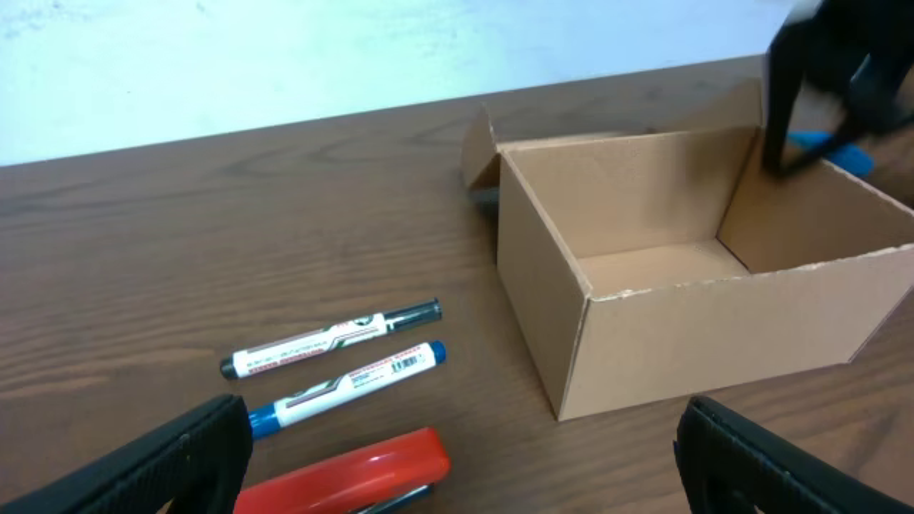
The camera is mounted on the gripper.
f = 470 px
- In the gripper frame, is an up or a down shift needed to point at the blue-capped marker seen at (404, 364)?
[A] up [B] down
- B
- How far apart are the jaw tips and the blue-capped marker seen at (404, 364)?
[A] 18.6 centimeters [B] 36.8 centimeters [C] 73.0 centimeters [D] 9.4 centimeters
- A
